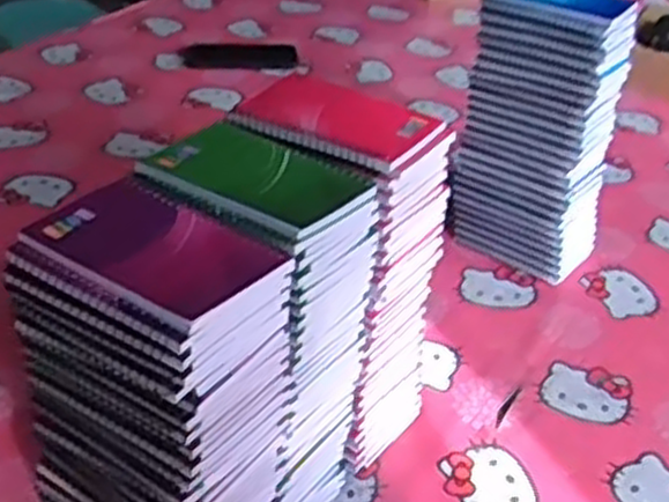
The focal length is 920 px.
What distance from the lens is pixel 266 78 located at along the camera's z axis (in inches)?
56.05

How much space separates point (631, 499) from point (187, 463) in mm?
410

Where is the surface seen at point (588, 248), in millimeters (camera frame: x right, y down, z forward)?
(283, -3, 1016)

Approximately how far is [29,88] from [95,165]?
0.27 m

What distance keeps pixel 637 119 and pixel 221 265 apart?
1.01m

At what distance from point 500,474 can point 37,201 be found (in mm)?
626

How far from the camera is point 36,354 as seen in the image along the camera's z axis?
0.54m

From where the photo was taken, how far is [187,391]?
47.5cm

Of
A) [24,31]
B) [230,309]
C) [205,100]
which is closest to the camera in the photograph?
[230,309]

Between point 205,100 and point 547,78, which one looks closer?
point 547,78

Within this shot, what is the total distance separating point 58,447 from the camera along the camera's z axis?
0.58 metres

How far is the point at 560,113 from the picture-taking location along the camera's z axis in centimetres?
90.8

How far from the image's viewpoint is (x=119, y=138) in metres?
1.23

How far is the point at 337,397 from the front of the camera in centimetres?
66.2

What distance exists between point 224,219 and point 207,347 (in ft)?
0.33

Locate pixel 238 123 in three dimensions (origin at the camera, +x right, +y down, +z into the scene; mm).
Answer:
(-66, -88, 637)

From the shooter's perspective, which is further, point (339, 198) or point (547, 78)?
point (547, 78)

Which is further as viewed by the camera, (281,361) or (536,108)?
(536,108)

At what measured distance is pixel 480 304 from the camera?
96.4 centimetres

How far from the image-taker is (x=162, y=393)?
0.48m

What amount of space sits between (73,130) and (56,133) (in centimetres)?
2.3

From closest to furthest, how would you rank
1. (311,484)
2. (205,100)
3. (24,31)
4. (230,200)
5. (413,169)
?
(230,200)
(413,169)
(311,484)
(205,100)
(24,31)

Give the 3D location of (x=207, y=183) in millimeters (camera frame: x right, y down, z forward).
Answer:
(-78, -42, 570)
